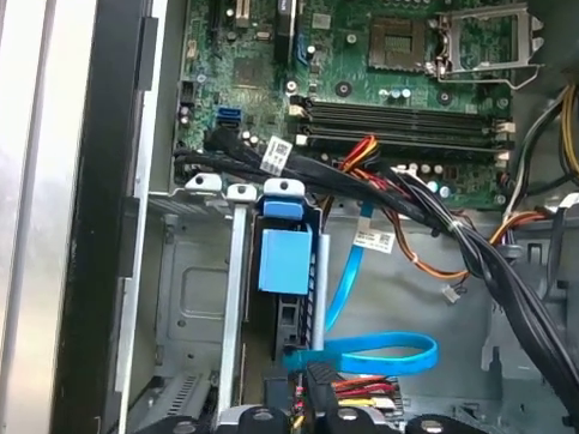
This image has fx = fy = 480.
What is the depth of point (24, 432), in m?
0.349
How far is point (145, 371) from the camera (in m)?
0.304
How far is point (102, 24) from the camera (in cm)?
19.2
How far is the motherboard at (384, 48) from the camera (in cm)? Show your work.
Physical span: about 23.8 cm
Edge pixels: (187, 33), (511, 59)
Span in pixels = sqrt((511 - 187)^2 + (59 - 33)^2) = 325 px
Depth = focal length * physical span / span in pixels = 480 * 23.8 / 325 = 35.2 cm
